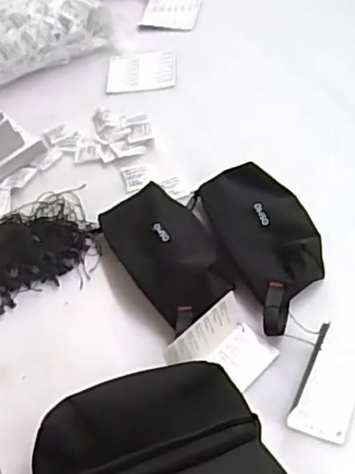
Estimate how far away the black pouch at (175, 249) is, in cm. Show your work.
Opposite edges: (126, 198), (210, 307)
Physical size ≈ 14.8 cm
Size in pixels = √((210 − 126)² + (307 − 198)²) = 138 px
Focal length ≈ 600 px
Depth = focal length × physical size / size in pixels = 600 × 14.8 / 138 = 64.3 cm
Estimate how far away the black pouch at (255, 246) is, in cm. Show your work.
Opposite edges: (205, 181), (283, 332)
Physical size ≈ 18.4 cm
Size in pixels = √((283 − 205)² + (332 − 181)²) = 170 px
Depth = focal length × physical size / size in pixels = 600 × 18.4 / 170 = 64.9 cm
